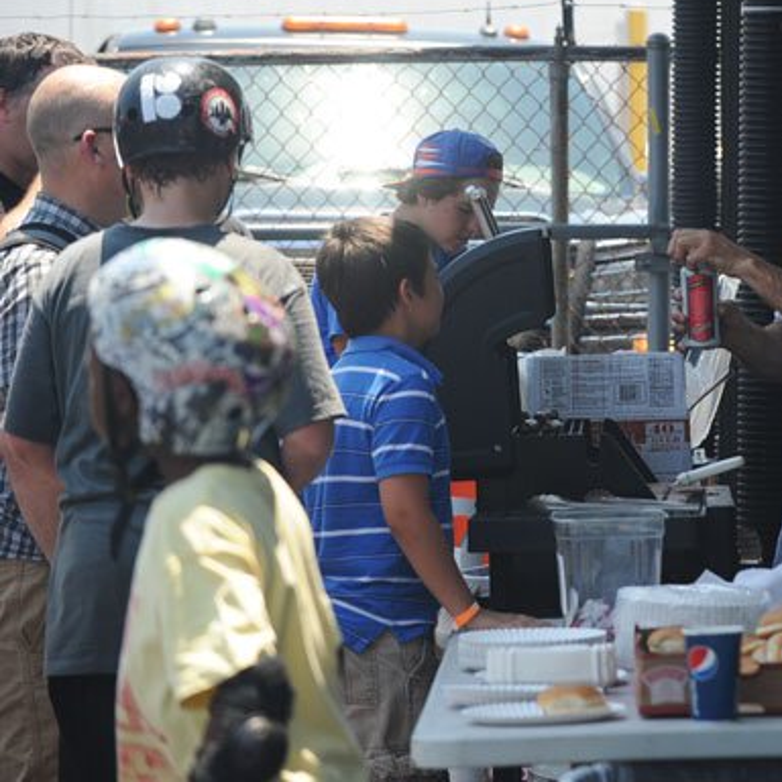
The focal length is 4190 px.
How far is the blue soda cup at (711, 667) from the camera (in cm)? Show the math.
Endpoints: (715, 626), (715, 720)
Actual size: about 13.4 cm
Size in pixels = 720 - 626 = 94 px
Distance from the camera = focal length * actual size / size in pixels = 4190 * 13.4 / 94 = 597.3 cm
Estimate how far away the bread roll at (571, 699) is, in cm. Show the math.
Endpoints: (535, 701), (605, 697)
Actual size: about 10.2 cm
Size in pixels = sqrt((605 - 535)^2 + (701 - 697)^2) = 70 px
Distance from the camera = focal length * actual size / size in pixels = 4190 * 10.2 / 70 = 610.5 cm
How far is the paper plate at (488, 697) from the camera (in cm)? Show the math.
Endpoints: (443, 695), (542, 690)
Actual size: about 15.0 cm
Size in pixels = sqrt((542 - 443)^2 + (695 - 690)^2) = 99 px
Distance from the camera = focal length * actual size / size in pixels = 4190 * 15.0 / 99 = 634.8 cm
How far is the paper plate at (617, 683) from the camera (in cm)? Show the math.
Endpoints: (477, 683), (629, 680)
Actual size: about 24.3 cm
Size in pixels = sqrt((629 - 477)^2 + (683 - 680)^2) = 152 px
Distance from the camera = focal length * actual size / size in pixels = 4190 * 24.3 / 152 = 669.8 cm
